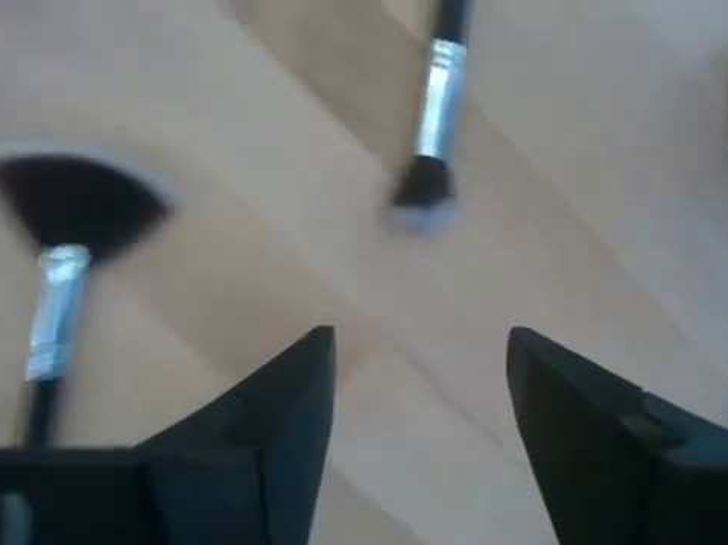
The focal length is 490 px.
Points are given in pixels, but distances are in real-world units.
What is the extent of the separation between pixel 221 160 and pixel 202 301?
5.0 cm

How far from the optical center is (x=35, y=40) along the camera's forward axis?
0.163 metres

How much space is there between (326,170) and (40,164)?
9.3 cm

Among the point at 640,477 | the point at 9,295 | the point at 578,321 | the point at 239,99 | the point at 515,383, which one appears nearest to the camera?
the point at 640,477

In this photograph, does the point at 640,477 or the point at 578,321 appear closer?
the point at 640,477

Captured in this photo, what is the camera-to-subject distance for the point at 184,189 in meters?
0.171

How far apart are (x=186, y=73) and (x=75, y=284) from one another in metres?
0.081

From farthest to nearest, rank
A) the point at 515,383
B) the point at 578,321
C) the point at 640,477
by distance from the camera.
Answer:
the point at 578,321, the point at 515,383, the point at 640,477

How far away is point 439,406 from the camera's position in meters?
0.189

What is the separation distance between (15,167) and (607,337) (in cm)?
23.0

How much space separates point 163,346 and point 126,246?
3.5 centimetres

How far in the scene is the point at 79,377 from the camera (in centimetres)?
16.0

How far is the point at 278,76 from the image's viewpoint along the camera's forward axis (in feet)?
0.593

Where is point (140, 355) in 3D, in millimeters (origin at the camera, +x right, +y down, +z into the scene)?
(-74, 28, 165)

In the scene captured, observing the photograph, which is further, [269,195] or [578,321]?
[578,321]

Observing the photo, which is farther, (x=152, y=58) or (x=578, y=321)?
(x=578, y=321)

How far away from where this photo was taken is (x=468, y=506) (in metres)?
0.190

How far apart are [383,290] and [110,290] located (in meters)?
0.093

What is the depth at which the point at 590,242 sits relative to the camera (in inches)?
8.24

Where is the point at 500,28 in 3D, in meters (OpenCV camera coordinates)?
(0.058, -0.103, 0.204)

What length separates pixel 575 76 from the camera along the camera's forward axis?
212 millimetres

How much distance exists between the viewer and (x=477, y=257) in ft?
0.643

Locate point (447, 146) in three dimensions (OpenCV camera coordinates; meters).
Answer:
(0.032, -0.048, 0.188)
